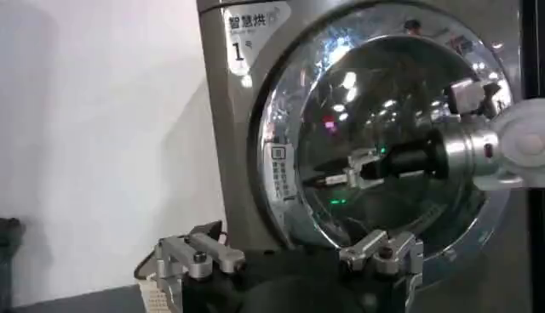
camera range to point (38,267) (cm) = 127.3
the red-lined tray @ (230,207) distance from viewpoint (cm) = No red-lined tray in view
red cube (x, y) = Can't see any red cube
